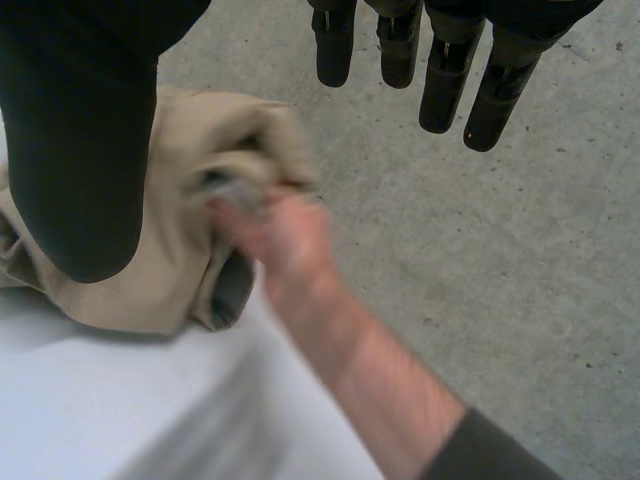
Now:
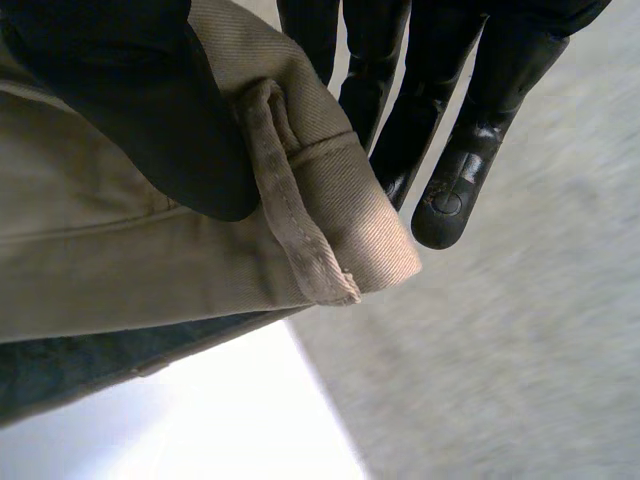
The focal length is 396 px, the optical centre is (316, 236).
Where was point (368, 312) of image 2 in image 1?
[397, 258]
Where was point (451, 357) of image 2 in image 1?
[500, 267]
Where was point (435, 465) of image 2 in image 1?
[531, 384]
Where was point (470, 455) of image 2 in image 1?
[561, 357]
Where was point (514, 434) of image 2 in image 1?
[596, 316]
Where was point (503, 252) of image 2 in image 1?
[506, 138]
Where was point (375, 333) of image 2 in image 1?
[413, 279]
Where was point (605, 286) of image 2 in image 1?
[623, 125]
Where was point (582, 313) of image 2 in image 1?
[611, 163]
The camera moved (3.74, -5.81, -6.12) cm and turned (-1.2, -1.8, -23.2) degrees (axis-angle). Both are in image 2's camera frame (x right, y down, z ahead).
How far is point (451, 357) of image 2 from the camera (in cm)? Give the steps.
Match in image 1: (500, 267)
Lens distortion: small
Without the rotation = (500, 267) rotated by (1.2, 1.8, 23.2) degrees = (488, 332)
Disparity in x = 488 - 451 = 37 px
Pixels from centre = 488 - 316 = 172 px
Depth = (focal length · move right - pixels from centre · move ahead) / disparity = (396 · 3.74 - 172 · (-6.12)) / 37 = (1481.04 - (-1052.64)) / 37 = 2533.68 / 37 = 68.5 cm
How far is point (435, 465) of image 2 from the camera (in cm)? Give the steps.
Match in image 1: (531, 384)
Lens distortion: small
Without the rotation = (531, 384) rotated by (1.2, 1.8, 23.2) degrees = (470, 452)
Disparity in x = 470 - 435 = 35 px
Pixels from centre = 470 - 316 = 154 px
Depth = (focal length · move right - pixels from centre · move ahead) / disparity = (396 · 3.74 - 154 · (-6.12)) / 35 = (1481.04 - (-942.48)) / 35 = 2423.52 / 35 = 69.2 cm
